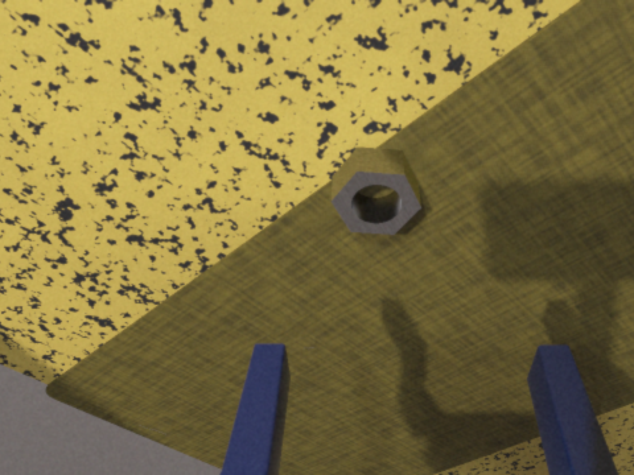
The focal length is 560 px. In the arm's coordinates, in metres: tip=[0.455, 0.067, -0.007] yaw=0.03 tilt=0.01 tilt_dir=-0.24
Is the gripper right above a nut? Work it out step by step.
Nut: pixel (382, 207)
Going straight down, the gripper lands at: (395, 171)
Gap right in the picture ≈ -0.004 m
Gap up in the picture ≈ -0.011 m
Picture right, in the arm's axes = (cos(yaw), sin(yaw)) = (cos(0.03), sin(0.03)) = (1.000, 0.030)
Picture up, in the arm's axes = (-sin(yaw), cos(yaw)) = (-0.030, 1.000)
Move = gap right × picture right + gap up × picture up = -0.004 × (1.000, 0.030) + (-0.011) × (-0.030, 1.000) = (-0.004, -0.011) m
Goal = tip + move = (0.455, 0.067) + (-0.004, -0.011) = (0.451, 0.056) m
Length of the move = √((-0.004)² + (-0.011)²) = 0.012 m
Lined up (within 0.02 m)? 0.012 < 0.02, so yes
